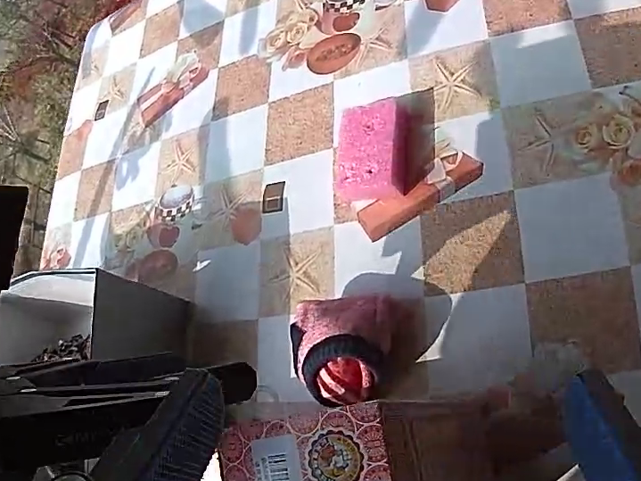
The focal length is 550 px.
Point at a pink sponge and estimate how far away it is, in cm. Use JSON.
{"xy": [373, 129], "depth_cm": 38.6}
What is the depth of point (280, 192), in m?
0.428
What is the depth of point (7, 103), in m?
0.655
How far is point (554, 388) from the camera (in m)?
0.304
